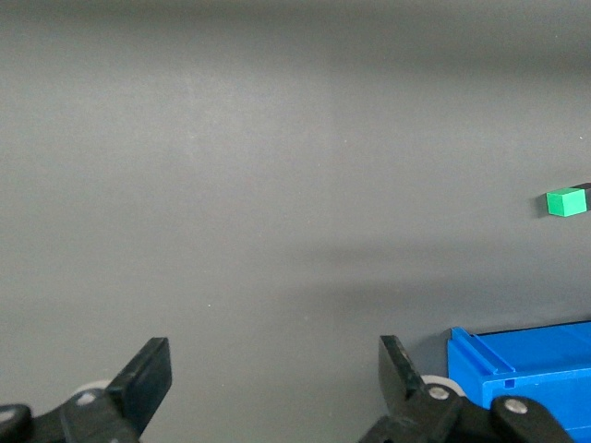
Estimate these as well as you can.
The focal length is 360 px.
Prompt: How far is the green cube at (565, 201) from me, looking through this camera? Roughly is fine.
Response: 54 centimetres

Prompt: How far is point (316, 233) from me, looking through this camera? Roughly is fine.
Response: 57 centimetres

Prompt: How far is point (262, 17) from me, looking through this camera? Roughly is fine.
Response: 51 centimetres

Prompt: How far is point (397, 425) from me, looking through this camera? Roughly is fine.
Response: 9 centimetres

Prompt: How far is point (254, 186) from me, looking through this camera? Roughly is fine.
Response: 55 centimetres

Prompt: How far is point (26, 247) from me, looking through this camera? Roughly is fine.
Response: 56 centimetres

